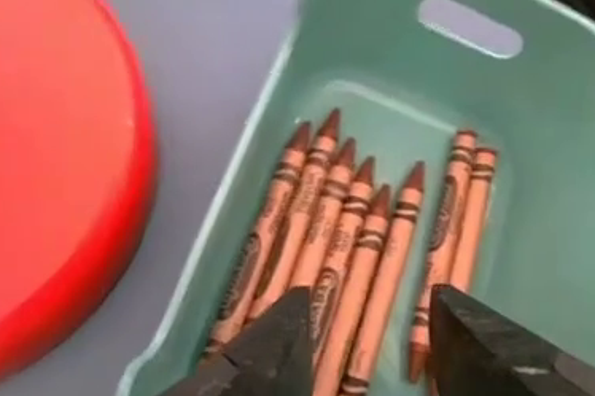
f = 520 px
Would the orange-brown crayon at pixel (462, 151) be cut away before the middle if you cropped the photo bit by bit from its left side? Format: JSON
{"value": "no"}

In a y-up frame laid over the photo, is the y component of the offset vector from the orange-brown crayon at pixel (462, 151) toward the light orange crayon at pixel (279, 266) negative or positive? Format: JSON
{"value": "negative"}

Someone behind the camera is looking at the brown crayon at pixel (357, 380). Which way should they turn their head to see the orange-brown crayon at pixel (462, 151), left or right? Format: JSON
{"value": "right"}

Does a band rising from the image's bottom edge touch the orange-brown crayon at pixel (462, 151) before it touches the brown crayon at pixel (357, 380)? Format: JSON
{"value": "no"}

